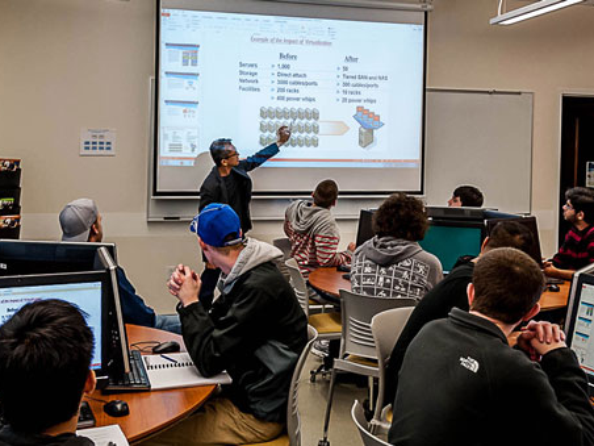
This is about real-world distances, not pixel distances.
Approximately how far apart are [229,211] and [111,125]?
4165mm

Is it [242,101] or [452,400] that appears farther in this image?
[242,101]

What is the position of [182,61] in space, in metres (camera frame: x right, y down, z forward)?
(-0.81, -1.17, 6.99)

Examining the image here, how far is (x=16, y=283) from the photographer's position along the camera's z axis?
2.59 meters

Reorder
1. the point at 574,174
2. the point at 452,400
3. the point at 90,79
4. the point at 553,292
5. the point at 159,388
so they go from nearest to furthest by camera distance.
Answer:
1. the point at 452,400
2. the point at 159,388
3. the point at 553,292
4. the point at 90,79
5. the point at 574,174

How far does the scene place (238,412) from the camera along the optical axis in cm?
287

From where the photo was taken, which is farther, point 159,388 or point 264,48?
point 264,48

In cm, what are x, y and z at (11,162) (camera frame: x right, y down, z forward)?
(-188, -40, 665)

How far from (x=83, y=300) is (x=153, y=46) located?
4764 millimetres

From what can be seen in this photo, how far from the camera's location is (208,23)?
6988 mm

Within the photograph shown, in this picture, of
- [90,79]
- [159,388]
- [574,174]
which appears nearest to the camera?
[159,388]

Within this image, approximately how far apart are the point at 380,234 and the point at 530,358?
7.27 feet

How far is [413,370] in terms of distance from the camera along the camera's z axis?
2098 millimetres

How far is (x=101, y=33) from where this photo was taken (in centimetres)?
704

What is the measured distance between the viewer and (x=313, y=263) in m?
5.71

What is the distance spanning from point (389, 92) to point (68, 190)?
8.13 ft

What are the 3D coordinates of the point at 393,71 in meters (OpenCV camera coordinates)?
(0.76, -1.18, 7.31)

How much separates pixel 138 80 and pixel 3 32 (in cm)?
94

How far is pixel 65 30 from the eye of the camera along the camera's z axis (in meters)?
6.99

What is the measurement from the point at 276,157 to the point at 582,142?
3090 millimetres

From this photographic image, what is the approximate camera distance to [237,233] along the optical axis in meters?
3.14

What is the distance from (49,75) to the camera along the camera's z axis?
276 inches

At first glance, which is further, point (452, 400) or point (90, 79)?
point (90, 79)
